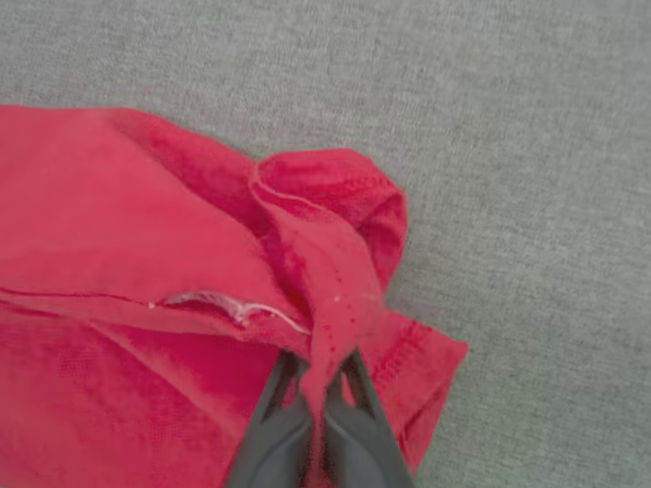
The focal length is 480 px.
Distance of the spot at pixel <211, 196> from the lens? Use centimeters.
16.0
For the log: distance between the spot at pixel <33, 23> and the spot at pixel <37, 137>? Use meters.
0.066
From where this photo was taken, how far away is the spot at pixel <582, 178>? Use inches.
6.4
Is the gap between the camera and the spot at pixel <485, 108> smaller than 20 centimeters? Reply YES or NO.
YES
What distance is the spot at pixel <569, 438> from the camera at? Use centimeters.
15.4
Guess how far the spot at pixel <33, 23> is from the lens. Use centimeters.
19.5
